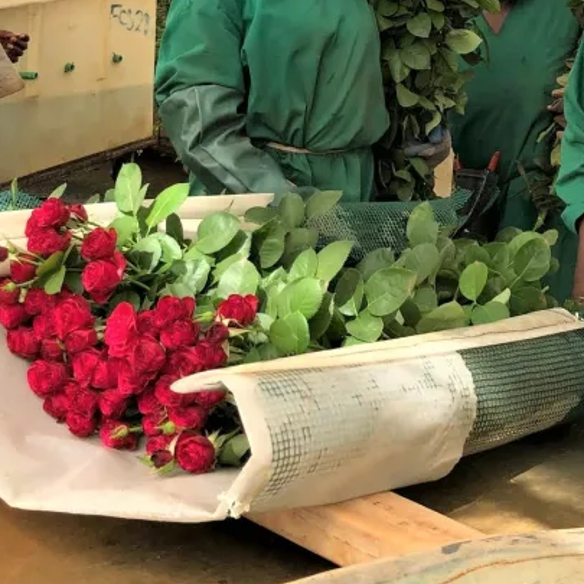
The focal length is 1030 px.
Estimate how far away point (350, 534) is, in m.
1.124
